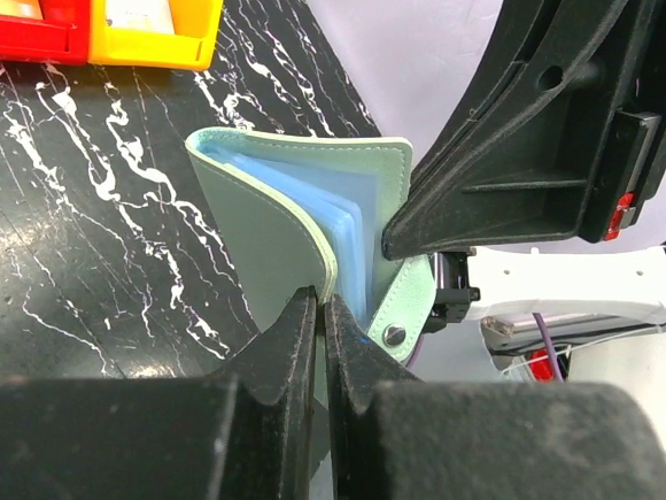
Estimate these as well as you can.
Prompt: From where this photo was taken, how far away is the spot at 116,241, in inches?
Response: 13.9 inches.

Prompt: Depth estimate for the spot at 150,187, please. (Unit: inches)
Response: 15.3 inches.

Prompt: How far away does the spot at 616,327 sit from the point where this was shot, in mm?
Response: 664 millimetres.

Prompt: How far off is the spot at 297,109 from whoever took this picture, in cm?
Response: 56.9 centimetres.

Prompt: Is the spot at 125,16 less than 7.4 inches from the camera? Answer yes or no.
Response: No.

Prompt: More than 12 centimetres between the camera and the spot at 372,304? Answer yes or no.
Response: Yes.

